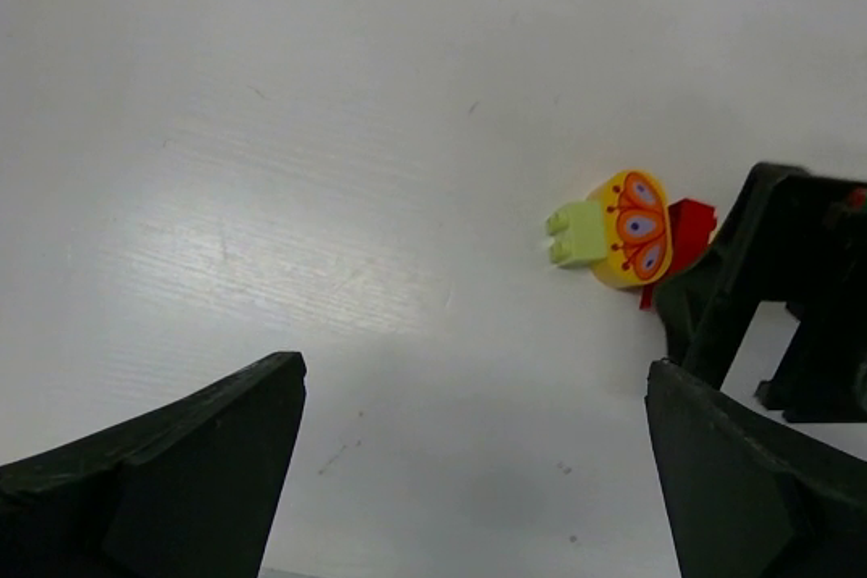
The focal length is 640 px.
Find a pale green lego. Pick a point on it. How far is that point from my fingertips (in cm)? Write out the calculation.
Where the fingertips would meet: pixel (471, 372), depth ≈ 14.9 cm
Pale green lego: pixel (578, 223), depth ≈ 33.9 cm
Forward = object depth - fingertip depth = 33.9 - 14.9 = 19.0 cm
Right of the fingertips ≈ 4.9 cm
Down from the fingertips ≈ -5.8 cm
Total distance = sqrt(forward^2 + right^2 + down^2) = sqrt(19.0^2 + 4.9^2 + (-5.8)^2) = 20.5 cm
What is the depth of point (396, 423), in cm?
34.7
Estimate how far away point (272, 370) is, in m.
0.13
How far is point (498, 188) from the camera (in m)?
0.36
